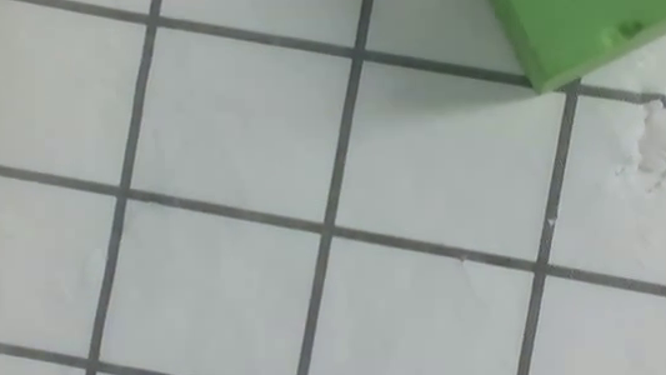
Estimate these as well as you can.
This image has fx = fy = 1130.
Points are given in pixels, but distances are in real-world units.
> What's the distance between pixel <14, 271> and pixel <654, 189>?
Somewhere around 14.8 centimetres.
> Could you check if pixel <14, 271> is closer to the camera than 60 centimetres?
yes
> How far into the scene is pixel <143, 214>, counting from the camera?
Around 26.3 centimetres.
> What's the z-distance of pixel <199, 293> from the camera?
I'd estimate 26.1 centimetres.
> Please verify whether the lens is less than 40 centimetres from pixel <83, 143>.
yes
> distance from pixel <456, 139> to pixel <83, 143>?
About 8.7 centimetres apart.
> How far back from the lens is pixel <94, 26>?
The camera is 26.7 centimetres from pixel <94, 26>.
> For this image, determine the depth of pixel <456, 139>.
Around 25.6 centimetres.
